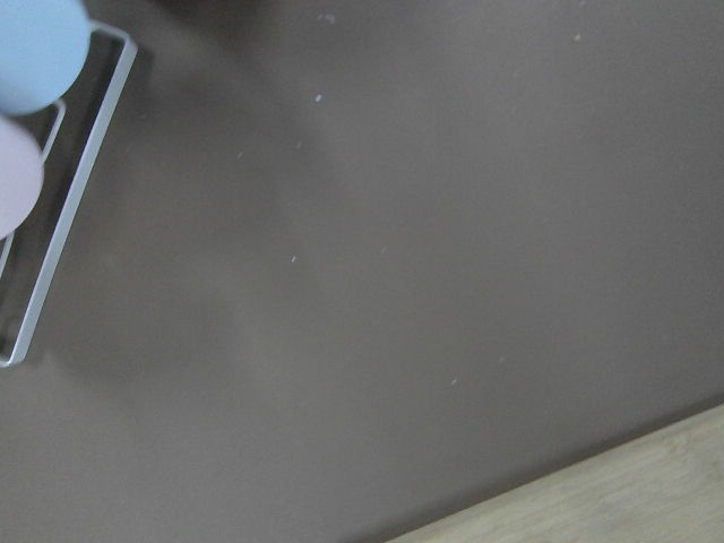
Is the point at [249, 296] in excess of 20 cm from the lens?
Yes.
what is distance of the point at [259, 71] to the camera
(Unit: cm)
33.7 cm.
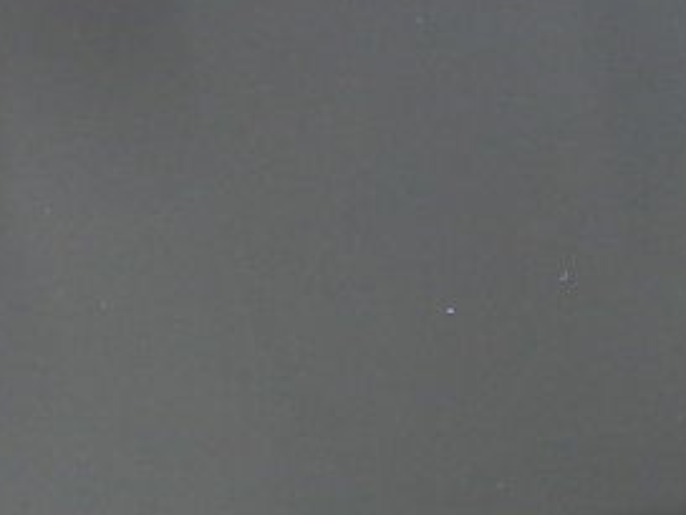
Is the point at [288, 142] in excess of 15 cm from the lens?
Yes.
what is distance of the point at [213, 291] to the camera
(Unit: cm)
34.1 cm.
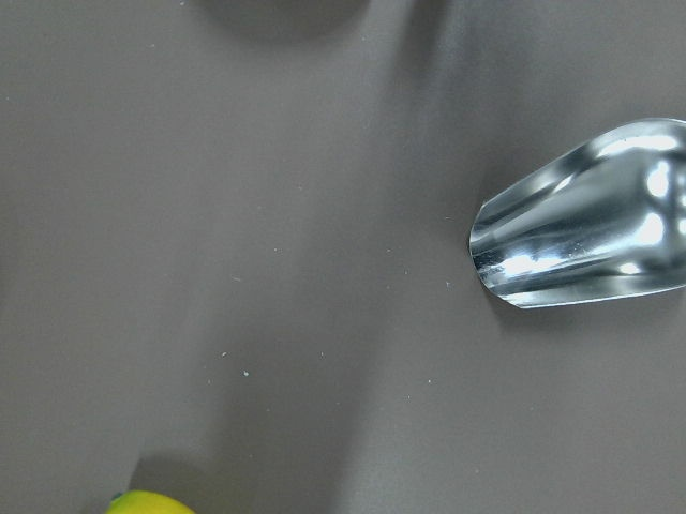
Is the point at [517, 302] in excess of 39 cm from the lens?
No.
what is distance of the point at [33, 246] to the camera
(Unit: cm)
34.3 cm.
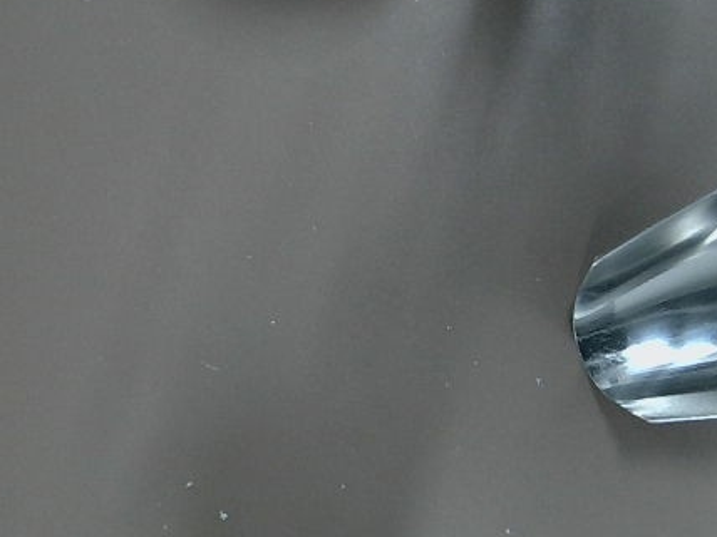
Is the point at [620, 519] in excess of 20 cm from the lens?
Yes.
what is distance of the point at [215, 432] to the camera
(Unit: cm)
33.1 cm.
